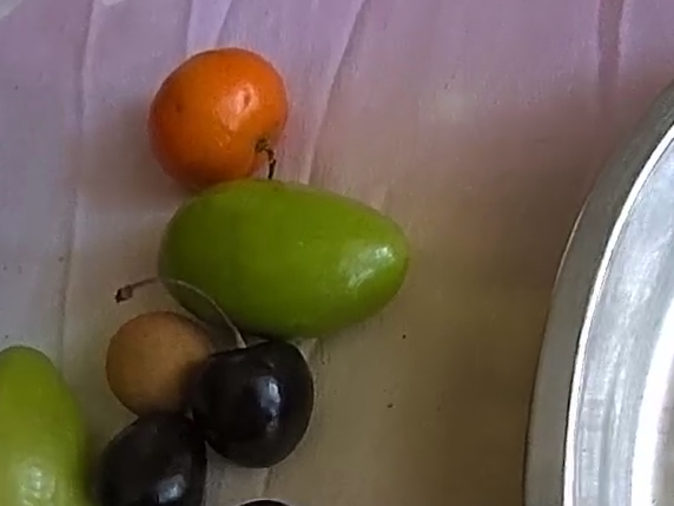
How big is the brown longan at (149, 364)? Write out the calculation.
Real size ≈ 2.5 cm
Opposite edges: (125, 409), (179, 313)
Apparent size = √((179 − 125)² + (409 − 313)²) = 110 px
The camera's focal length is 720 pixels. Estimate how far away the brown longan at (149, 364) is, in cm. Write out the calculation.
Depth = focal length × real size / apparent size = 720 × 2.5 / 110 = 16.4 cm
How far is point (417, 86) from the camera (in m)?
0.180
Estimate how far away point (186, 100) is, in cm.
16.5
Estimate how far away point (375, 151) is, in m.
0.178
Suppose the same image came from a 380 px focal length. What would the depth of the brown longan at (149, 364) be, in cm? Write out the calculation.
Depth = focal length × real size / apparent size = 380 × 2.5 / 110 = 8.6 cm
